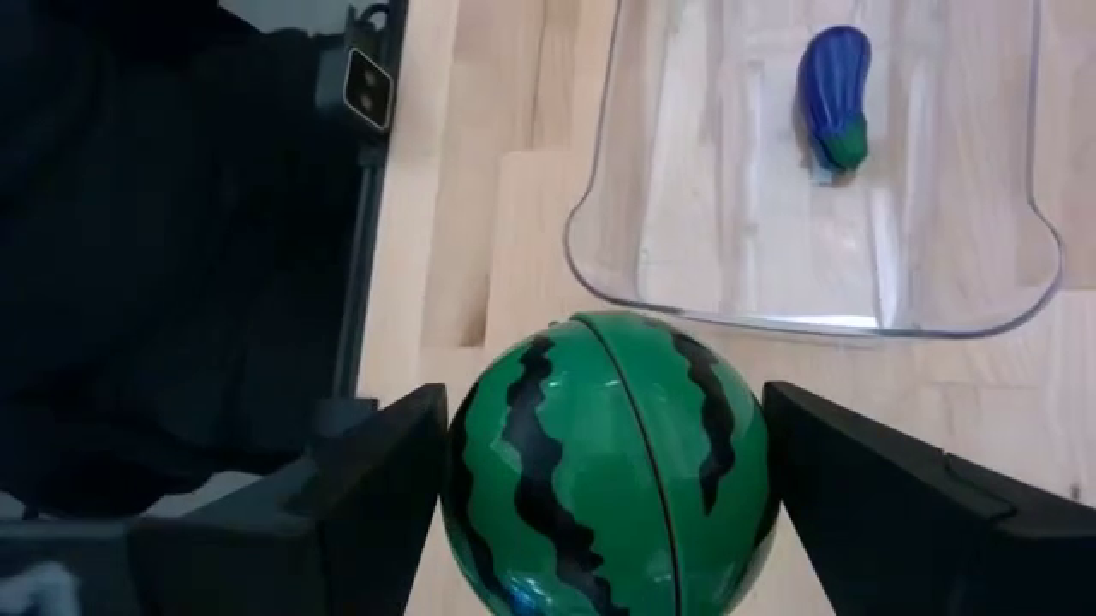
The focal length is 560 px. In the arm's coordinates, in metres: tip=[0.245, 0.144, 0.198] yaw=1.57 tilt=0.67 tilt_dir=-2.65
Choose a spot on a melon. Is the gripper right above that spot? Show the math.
Melon: pixel (612, 462)
Where the gripper would land: (598, 403)
Offset right in the image ≈ 0.010 m
Offset up in the image ≈ -0.010 m
Image right, in the arm's axes = (cos(yaw), sin(yaw)) = (cos(1.57), sin(1.57)) = (0.001, 1.000)
Image up, in the arm's axes = (-sin(yaw), cos(yaw)) = (-1.000, 0.001)
Move = offset right * image right + offset up * image up = 0.010 * (0.001, 1.000) + (-0.010) * (-1.000, 0.001) = (0.010, 0.010) m
Target = tip + move = (0.245, 0.144) + (0.010, 0.010) = (0.255, 0.154) m
Distance to move = sqrt(0.010^2 + 0.010^2) = 0.014 m
Lined up (within 0.02 m)? 0.014 < 0.02, so yes
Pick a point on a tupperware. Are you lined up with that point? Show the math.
Tupperware: pixel (805, 190)
Where the gripper would land: (598, 403)
Offset right in the image ≈ 0.059 m
Offset up in the image ≈ 0.109 m
Image right, in the arm's axes = (cos(yaw), sin(yaw)) = (cos(1.57), sin(1.57)) = (0.001, 1.000)
Image up, in the arm's axes = (-sin(yaw), cos(yaw)) = (-1.000, 0.001)
Move = offset right * image right + offset up * image up = 0.059 * (0.001, 1.000) + 0.109 * (-1.000, 0.001) = (-0.109, 0.059) m
Target = tip + move = (0.245, 0.144) + (-0.109, 0.059) = (0.136, 0.203) m
Distance to move = sqrt((-0.109)^2 + 0.059^2) = 0.124 m
Lined up (within 0.02 m)? 0.124 >= 0.02, so no
